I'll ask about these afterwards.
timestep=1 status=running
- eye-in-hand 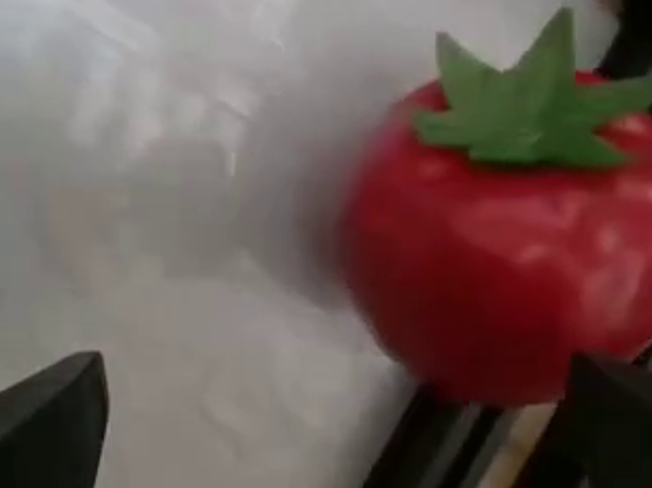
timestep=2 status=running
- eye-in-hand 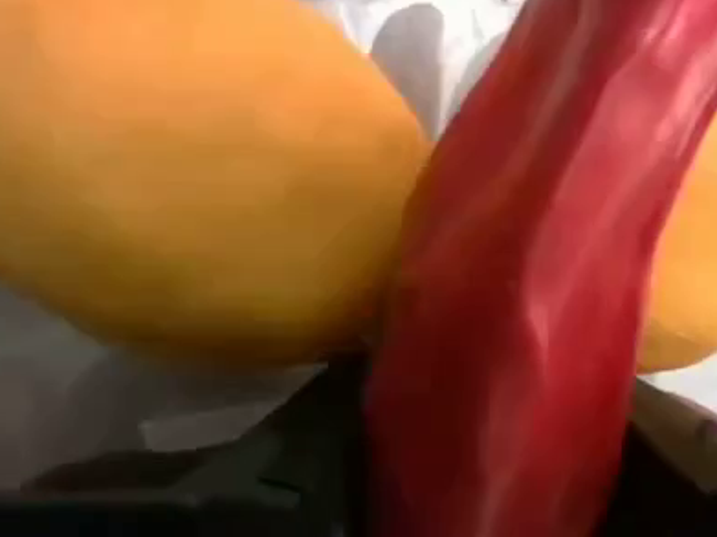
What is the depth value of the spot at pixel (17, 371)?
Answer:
0.132 m
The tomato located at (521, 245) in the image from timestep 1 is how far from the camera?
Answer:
0.121 m
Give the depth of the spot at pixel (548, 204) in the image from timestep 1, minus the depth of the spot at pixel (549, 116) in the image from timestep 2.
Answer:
0.058 m
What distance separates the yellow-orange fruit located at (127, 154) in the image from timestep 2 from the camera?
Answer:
0.075 m
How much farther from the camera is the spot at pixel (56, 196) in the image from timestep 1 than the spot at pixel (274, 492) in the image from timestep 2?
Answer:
0.073 m
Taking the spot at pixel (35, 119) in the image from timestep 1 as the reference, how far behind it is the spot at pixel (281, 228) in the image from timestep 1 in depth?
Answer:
0.028 m
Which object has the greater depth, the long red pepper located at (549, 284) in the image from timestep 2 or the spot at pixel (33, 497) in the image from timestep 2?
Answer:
the long red pepper located at (549, 284) in the image from timestep 2
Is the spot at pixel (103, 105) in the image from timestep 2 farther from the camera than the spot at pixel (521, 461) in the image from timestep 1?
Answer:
nope
